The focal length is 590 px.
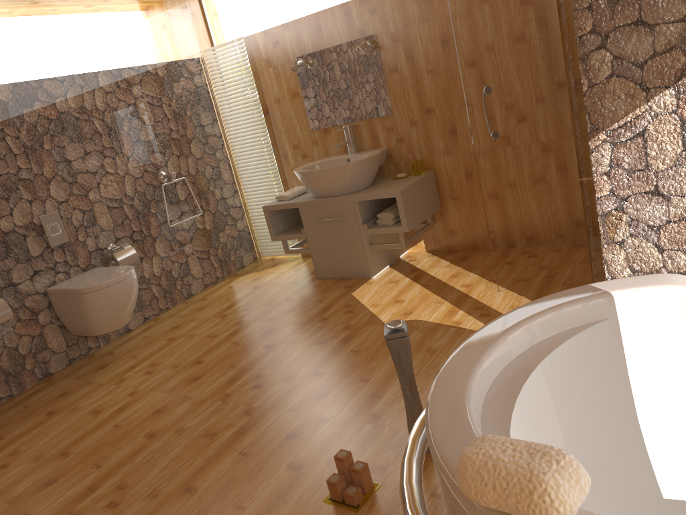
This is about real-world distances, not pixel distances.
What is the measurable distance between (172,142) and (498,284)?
2.65 m

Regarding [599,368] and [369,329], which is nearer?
[599,368]

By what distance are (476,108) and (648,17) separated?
39.7 inches

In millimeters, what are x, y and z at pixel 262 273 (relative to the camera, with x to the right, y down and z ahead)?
(-636, 125, 4718)

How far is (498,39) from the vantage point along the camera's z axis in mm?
2876

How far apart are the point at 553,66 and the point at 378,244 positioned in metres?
1.49

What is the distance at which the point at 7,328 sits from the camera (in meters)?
3.29

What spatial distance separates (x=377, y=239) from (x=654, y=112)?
84.2 inches

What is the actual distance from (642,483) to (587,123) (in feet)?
4.39

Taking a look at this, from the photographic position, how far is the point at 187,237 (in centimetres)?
451

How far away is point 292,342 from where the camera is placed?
3247 mm

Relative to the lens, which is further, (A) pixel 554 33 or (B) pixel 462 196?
(B) pixel 462 196

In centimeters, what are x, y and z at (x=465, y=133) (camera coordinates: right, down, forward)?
(78, -79, 377)

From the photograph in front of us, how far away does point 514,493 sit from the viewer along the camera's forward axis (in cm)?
71

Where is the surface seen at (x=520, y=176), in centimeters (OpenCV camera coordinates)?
(91, -42, 306)

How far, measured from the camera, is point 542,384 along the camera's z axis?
1275 millimetres

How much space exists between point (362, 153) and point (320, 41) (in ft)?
2.69

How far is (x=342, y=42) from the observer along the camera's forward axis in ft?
13.1

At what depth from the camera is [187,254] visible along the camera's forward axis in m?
4.50

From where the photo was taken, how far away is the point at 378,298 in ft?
11.7

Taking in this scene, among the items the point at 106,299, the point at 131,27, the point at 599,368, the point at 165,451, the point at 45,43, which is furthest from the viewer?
the point at 131,27

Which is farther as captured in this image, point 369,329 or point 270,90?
point 270,90

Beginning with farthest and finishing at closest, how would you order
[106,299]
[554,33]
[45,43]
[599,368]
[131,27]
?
[131,27] > [45,43] > [106,299] > [554,33] > [599,368]
